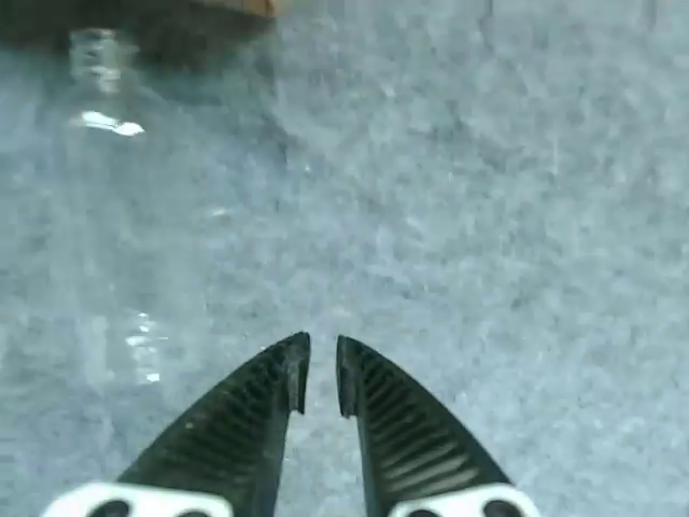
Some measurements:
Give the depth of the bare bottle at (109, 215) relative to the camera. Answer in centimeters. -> 18.0
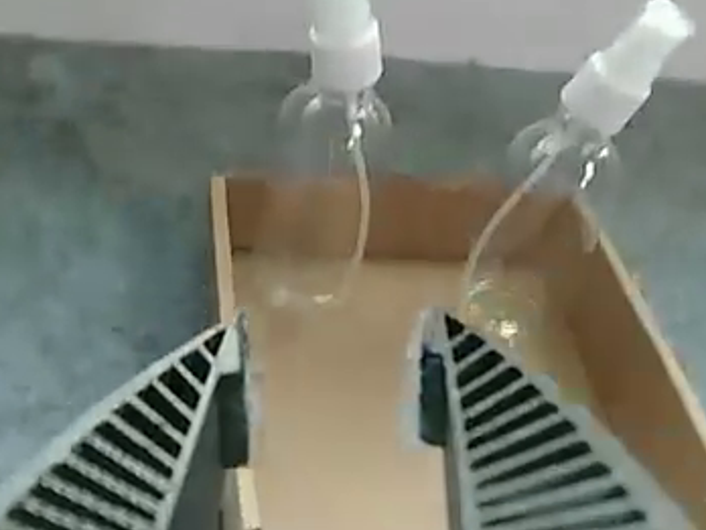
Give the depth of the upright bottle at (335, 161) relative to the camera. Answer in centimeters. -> 30.7
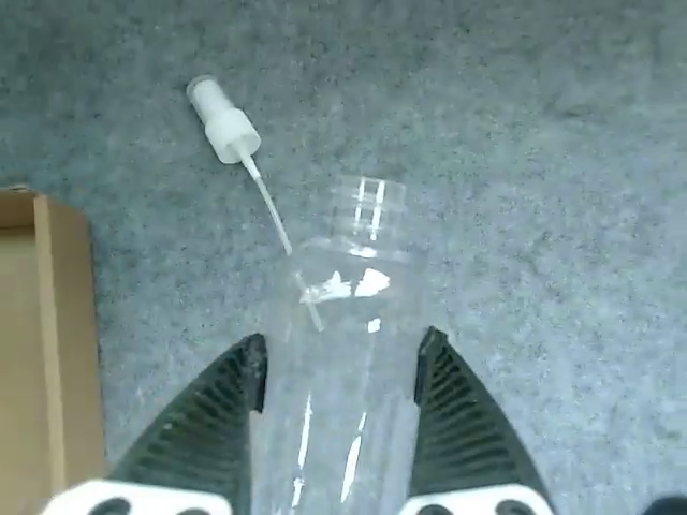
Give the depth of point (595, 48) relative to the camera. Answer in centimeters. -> 26.7
